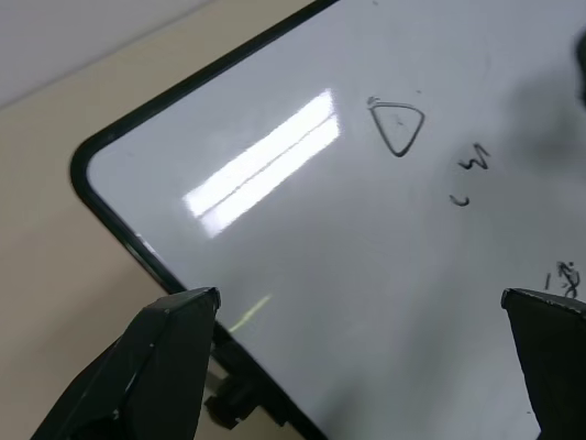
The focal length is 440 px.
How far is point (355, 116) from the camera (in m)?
0.152
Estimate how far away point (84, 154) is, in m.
0.118
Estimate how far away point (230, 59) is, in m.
0.140
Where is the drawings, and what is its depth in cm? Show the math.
Pixel: (396, 125)
Edge pixels: (369, 112), (415, 137)
Apparent size = sqrt((415 - 369)^2 + (137 - 112)^2) = 52 px
Actual size ≈ 1.9 cm
Depth = focal length * actual size / apparent size = 440 * 1.9 / 52 = 16.1 cm
